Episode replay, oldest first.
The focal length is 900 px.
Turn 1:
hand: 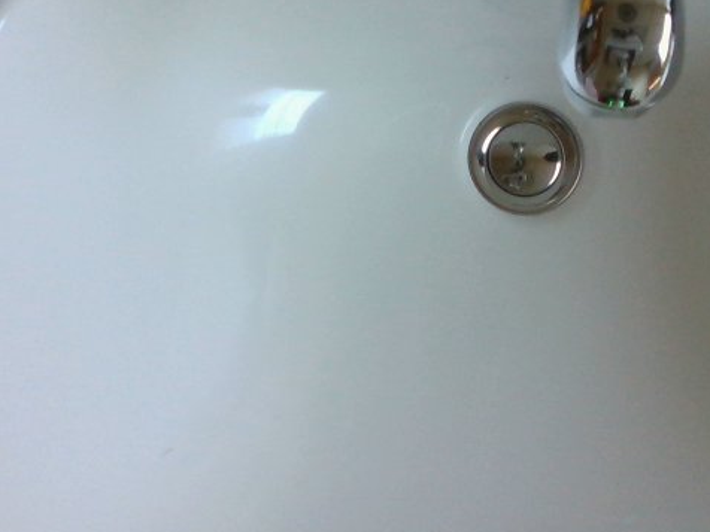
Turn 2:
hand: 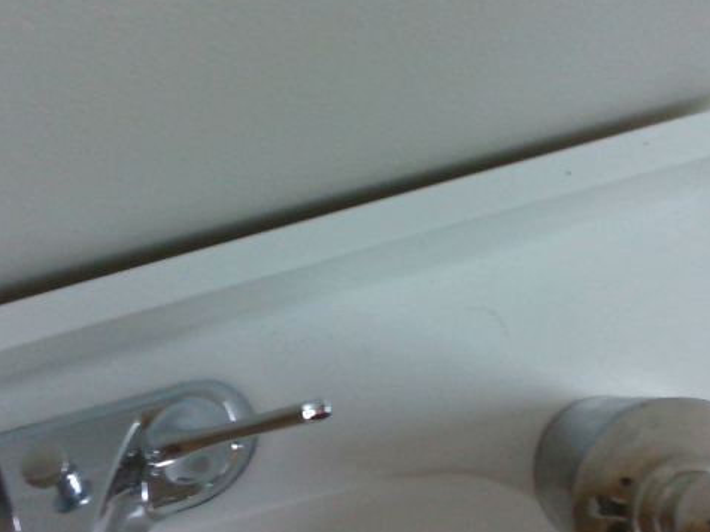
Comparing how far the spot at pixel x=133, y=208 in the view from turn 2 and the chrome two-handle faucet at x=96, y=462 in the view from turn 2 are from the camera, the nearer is the spot at pixel x=133, y=208 in the view from turn 2.
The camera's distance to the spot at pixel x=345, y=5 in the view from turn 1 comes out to 29.4cm.
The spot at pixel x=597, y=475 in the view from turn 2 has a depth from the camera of 26.4cm.
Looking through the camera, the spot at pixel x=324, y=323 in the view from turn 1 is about 31.2cm away.
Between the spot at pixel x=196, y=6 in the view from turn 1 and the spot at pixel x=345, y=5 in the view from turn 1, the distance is 4.9cm.
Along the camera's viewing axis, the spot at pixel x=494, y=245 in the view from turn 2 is 40.8cm out.
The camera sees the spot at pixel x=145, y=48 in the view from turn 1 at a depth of 29.6cm.
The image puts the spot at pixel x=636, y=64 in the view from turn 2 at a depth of 30.6cm.
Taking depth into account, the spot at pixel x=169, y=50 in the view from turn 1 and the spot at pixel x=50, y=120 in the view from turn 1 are 4.5cm apart.
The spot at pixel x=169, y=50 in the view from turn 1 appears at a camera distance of 29.6cm.
